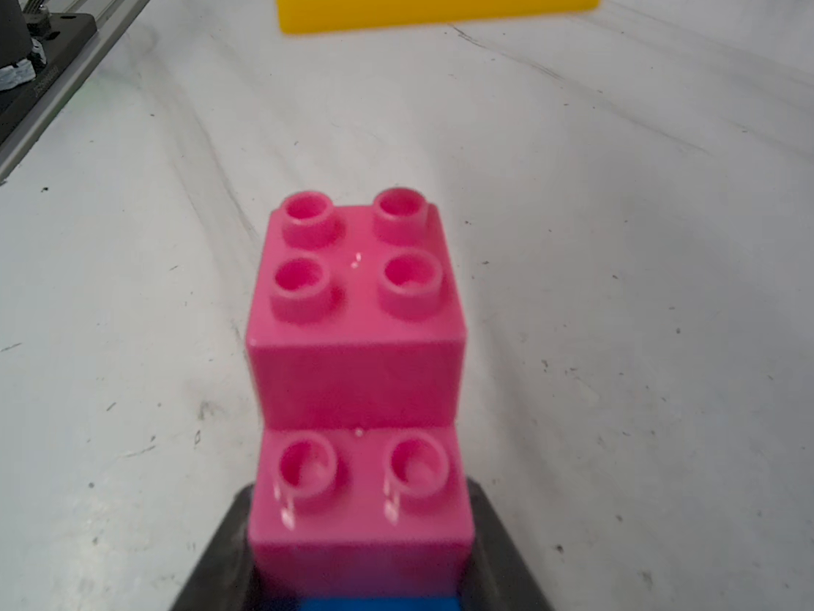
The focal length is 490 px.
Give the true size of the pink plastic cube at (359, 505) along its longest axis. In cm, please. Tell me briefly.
Roughly 3.5 cm at its longest.

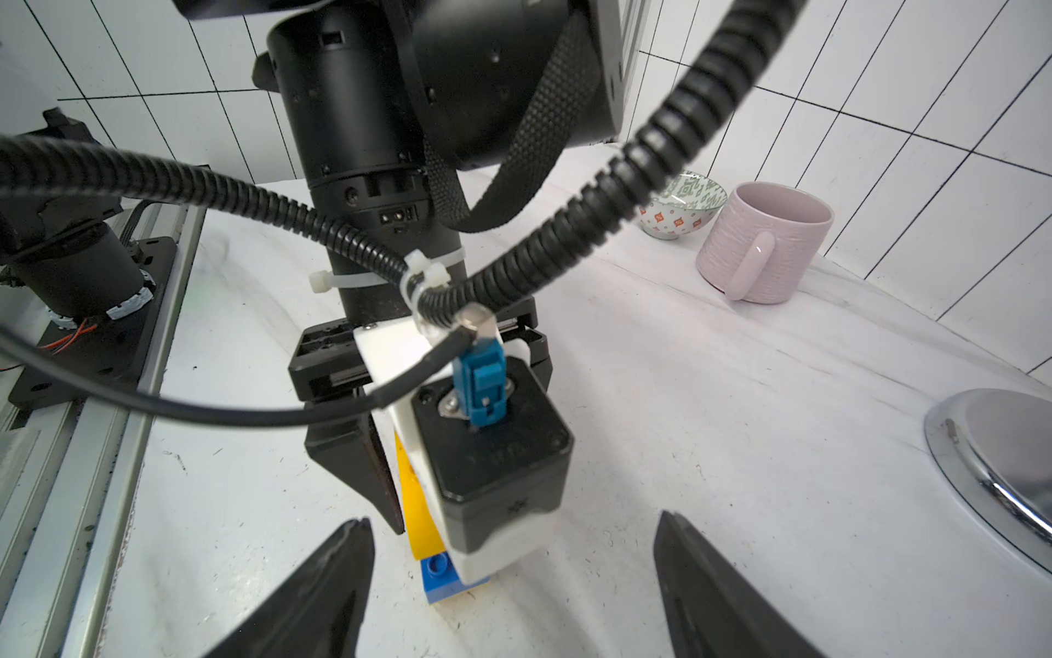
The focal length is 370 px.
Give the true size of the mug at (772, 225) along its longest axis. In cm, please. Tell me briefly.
Roughly 13.8 cm at its longest.

